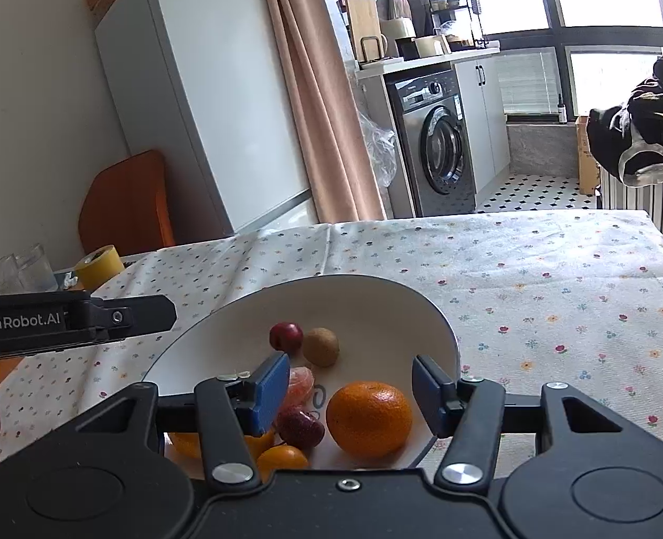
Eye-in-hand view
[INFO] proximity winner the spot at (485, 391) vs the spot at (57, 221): The spot at (485, 391).
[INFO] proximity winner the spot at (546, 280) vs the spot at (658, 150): The spot at (546, 280).
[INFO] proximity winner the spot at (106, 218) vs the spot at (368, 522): The spot at (368, 522).
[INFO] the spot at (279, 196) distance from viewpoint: 1181 mm.
